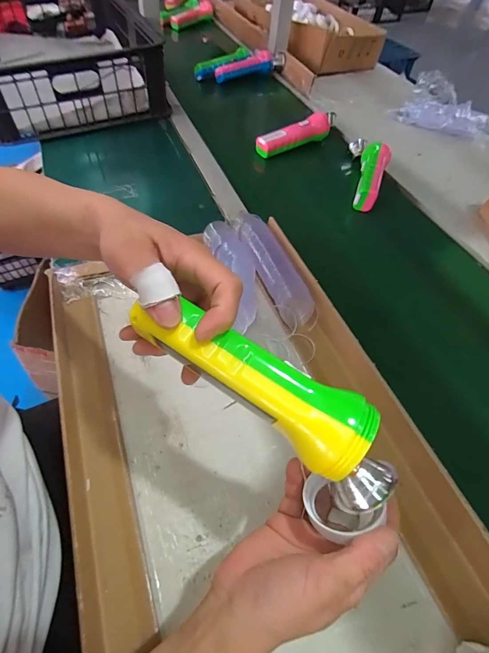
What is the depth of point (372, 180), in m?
0.614
